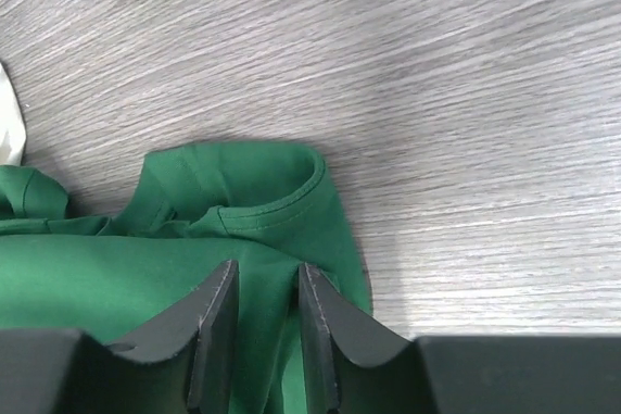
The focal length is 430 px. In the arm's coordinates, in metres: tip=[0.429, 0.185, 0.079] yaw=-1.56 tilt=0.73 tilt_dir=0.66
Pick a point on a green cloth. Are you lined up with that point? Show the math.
Green cloth: pixel (28, 276)
Spot straight below the gripper: (275, 266)
Error right in the image ≈ -0.130 m
Error up in the image ≈ -0.029 m
Image right, in the arm's axes = (cos(yaw), sin(yaw)) = (cos(-1.56), sin(-1.56)) = (0.011, -1.000)
Image up, in the arm's axes = (-sin(yaw), cos(yaw)) = (1.000, 0.011)
Move = error right · image right + error up · image up = -0.130 · (0.011, -1.000) + (-0.029) · (1.000, 0.011) = (-0.030, 0.130) m
New position = tip + move = (0.429, 0.185) + (-0.030, 0.130) = (0.399, 0.315) m
Length of the move = √((-0.030)² + 0.130²) = 0.133 m
Lined up (within 0.02 m)? 0.133 ≥ 0.02, so no
